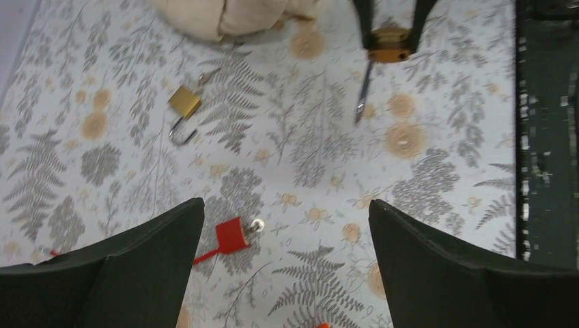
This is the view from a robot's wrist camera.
How far into the scene is the red lock, counting from the camera? Around 31.6 centimeters.
What's the depth of the spot at [231, 26] in this frame? Around 36.3 centimeters.
Can you see the flowery counter? Yes or no? Yes.
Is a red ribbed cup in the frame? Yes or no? No.
Give me the range from the camera to the brass padlock at [184, 102]. Around 37.5 centimeters.
